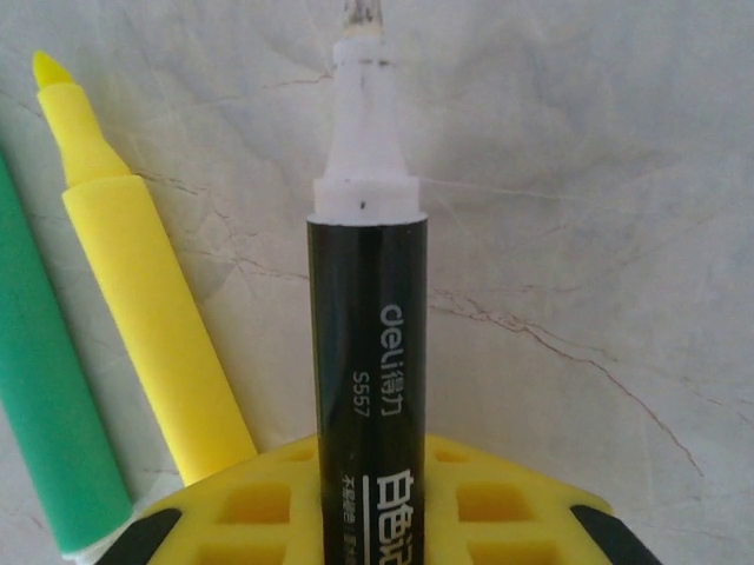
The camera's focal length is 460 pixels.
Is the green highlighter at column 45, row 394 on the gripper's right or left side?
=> left
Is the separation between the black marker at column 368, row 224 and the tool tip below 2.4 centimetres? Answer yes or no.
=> no
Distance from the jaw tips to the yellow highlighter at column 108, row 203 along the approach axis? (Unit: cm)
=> 1.4 centimetres
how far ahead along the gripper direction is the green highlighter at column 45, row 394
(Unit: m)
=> 0.010 metres
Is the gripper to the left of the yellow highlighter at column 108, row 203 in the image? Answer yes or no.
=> no
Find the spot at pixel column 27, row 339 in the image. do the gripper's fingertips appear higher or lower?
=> lower
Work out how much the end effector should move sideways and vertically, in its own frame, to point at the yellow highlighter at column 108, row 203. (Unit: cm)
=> left: 4.8 centimetres, up: 4.9 centimetres
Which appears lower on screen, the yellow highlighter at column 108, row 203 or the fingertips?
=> the fingertips
